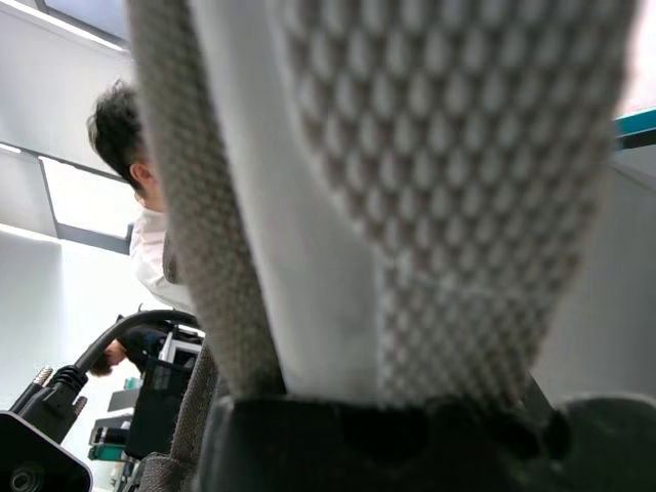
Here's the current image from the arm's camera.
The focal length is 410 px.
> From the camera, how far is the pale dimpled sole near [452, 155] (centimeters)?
5.0 centimeters
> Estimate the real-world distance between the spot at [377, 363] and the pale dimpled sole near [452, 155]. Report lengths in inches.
1.3 inches
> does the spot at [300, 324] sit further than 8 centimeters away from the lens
No
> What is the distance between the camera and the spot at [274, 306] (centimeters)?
6.5 centimeters
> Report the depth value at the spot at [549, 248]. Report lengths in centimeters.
5.5 centimeters
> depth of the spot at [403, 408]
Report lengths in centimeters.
6.3 centimeters
